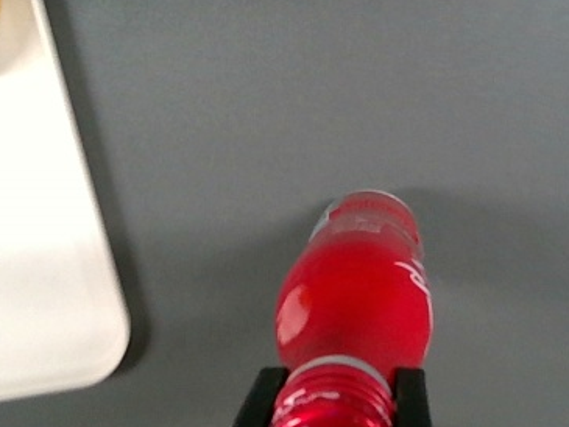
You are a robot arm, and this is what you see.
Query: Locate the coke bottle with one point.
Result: column 351, row 296
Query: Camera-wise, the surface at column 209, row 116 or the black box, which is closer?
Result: no black box visible
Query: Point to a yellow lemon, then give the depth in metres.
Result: yellow lemon not found
